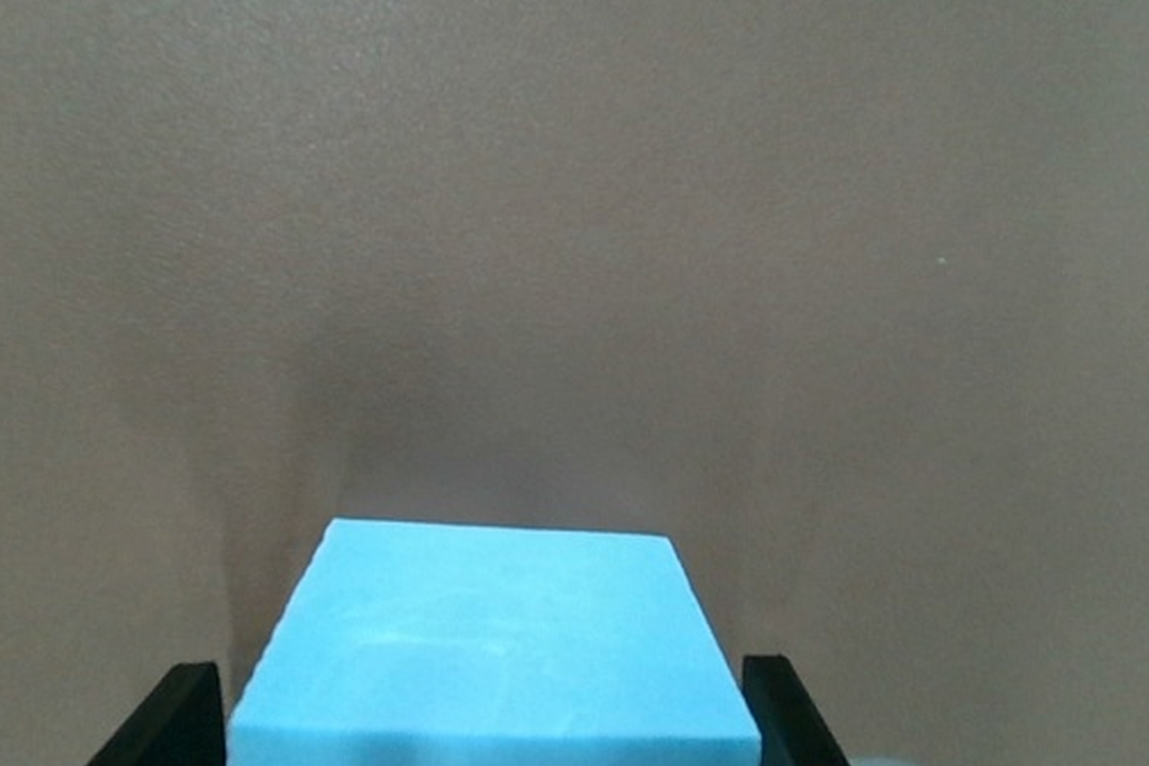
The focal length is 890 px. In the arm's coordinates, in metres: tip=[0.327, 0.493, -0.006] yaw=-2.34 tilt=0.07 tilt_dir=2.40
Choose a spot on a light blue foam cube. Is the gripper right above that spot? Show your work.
Light blue foam cube: at (491, 716)
Where the gripper would land: (482, 673)
Gap right in the picture ≈ 0.004 m
Gap up in the picture ≈ 0.029 m, ignoring height (the point only appears below the landing spot because of the viewpoint)
Picture right, in the arm's axes = (cos(yaw), sin(yaw)) = (cos(-2.34), sin(-2.34)) = (-0.696, -0.718)
Picture up, in the arm's axes = (-sin(yaw), cos(yaw)) = (0.718, -0.696)
Move = gap right * picture right + gap up * picture up = 0.004 * (-0.696, -0.718) + 0.029 * (0.718, -0.696) = (0.018, -0.023) m
Target = tip + move = (0.327, 0.493) + (0.018, -0.023) = (0.345, 0.470) m
Distance to move = sqrt(0.018^2 + (-0.023)^2) = 0.029 m
Lined up (within 0.02 m)? 0.029 >= 0.02, so no
